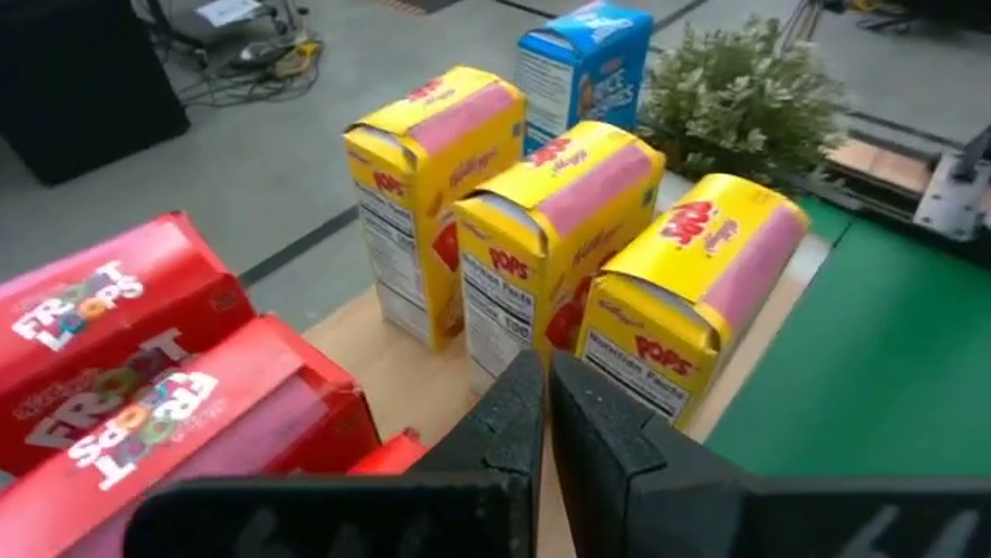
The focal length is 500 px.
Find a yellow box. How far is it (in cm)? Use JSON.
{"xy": [559, 211], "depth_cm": 15.8}
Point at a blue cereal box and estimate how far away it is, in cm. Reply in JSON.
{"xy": [582, 55], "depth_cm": 24.6}
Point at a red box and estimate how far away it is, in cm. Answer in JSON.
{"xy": [256, 411], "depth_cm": 11.2}
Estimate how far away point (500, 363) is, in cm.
20.8
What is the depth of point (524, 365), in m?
0.097
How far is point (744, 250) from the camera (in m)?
0.146
